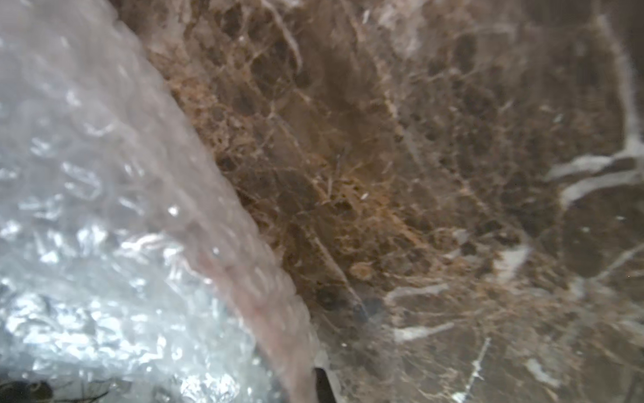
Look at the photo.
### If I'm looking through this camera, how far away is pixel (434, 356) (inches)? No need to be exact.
about 5 inches

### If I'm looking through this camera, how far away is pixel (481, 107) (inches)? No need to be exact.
about 4 inches

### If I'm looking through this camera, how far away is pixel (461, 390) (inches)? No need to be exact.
about 5 inches

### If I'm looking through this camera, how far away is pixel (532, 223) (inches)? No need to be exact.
about 4 inches

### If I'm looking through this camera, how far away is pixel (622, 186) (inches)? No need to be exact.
about 4 inches

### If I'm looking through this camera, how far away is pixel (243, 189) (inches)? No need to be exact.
about 4 inches

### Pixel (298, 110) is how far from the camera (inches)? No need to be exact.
about 4 inches

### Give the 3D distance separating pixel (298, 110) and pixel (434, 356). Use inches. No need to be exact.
about 4 inches

